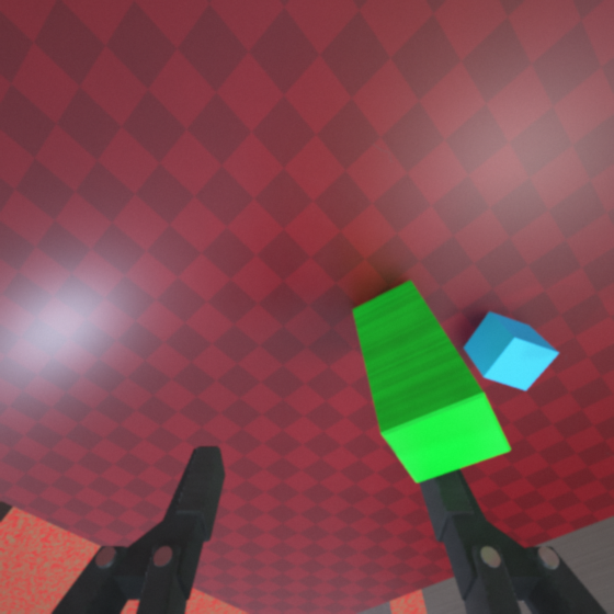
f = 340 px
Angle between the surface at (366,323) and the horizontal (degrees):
90 degrees
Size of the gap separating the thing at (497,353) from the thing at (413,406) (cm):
2.4 cm
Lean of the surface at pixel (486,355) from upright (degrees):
0 degrees
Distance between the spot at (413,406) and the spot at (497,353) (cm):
7.5 cm
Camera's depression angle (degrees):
62 degrees
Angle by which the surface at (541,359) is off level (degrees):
0 degrees
